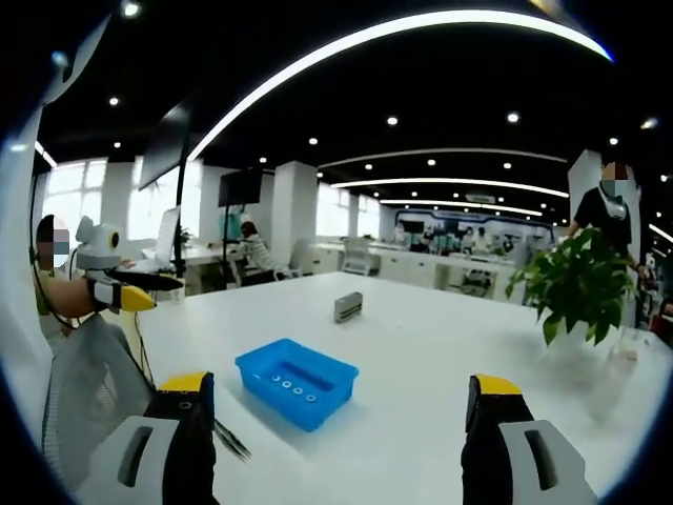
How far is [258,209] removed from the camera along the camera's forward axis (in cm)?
472.3

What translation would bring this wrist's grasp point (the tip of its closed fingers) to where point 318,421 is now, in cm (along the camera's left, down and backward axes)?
(3.2, 13.7, -11.6)

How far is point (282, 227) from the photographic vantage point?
14.336 ft

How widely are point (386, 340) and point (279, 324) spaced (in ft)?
0.955

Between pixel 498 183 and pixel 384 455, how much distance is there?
5.289m

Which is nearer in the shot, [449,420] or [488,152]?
[449,420]

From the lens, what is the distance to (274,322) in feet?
1.959

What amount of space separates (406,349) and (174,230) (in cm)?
91.0

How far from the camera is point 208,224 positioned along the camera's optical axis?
13.275 feet

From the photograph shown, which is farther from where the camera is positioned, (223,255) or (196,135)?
(196,135)

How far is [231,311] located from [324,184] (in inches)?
207.26

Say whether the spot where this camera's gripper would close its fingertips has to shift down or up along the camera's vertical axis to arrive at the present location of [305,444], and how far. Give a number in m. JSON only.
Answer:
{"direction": "down", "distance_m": 0.158}

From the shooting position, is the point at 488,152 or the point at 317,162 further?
the point at 317,162

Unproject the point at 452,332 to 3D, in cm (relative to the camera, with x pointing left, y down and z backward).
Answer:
(-32.5, 18.2, -56.3)

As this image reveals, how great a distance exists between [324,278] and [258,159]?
14.120ft

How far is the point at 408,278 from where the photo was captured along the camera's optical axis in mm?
2766

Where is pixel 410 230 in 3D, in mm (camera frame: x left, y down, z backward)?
(-1796, -974, -5375)

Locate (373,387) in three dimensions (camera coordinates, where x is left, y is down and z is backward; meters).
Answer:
(-0.059, 0.205, -0.344)

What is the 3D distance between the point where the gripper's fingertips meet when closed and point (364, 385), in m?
0.267

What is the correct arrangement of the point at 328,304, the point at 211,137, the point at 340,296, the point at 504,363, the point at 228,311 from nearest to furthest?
the point at 504,363 < the point at 228,311 < the point at 328,304 < the point at 340,296 < the point at 211,137

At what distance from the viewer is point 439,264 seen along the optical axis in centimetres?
261.2

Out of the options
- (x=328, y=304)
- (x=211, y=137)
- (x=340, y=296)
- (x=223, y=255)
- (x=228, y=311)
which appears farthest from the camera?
(x=211, y=137)

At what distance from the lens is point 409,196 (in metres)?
5.362

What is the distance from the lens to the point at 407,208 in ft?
18.190

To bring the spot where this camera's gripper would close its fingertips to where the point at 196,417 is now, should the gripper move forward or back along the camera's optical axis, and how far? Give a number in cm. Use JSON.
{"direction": "back", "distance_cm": 6.4}

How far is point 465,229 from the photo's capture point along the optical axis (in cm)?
501.6

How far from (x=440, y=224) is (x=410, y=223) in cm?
82.0
